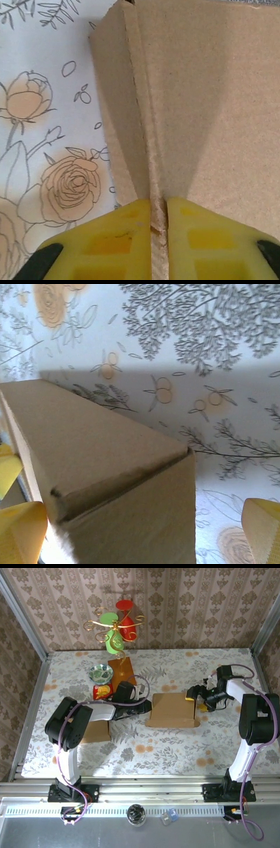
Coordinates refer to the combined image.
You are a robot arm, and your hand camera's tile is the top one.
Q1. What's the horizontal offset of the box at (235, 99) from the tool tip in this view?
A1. right: 3.2 centimeters

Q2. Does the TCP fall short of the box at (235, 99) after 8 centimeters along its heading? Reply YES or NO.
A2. NO

